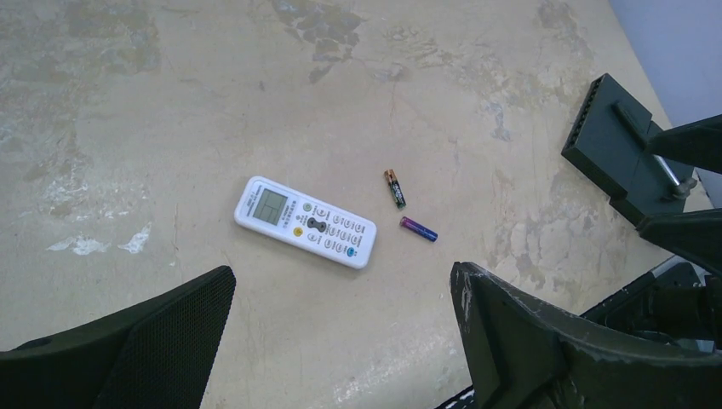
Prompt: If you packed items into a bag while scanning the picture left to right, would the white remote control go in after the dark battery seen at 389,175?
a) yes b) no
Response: b

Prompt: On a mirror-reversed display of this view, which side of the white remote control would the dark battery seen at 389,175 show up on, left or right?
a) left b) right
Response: a

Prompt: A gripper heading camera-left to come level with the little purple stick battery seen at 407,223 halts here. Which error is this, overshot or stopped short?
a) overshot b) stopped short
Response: a

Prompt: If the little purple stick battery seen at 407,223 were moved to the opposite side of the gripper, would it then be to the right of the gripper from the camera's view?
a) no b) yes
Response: a

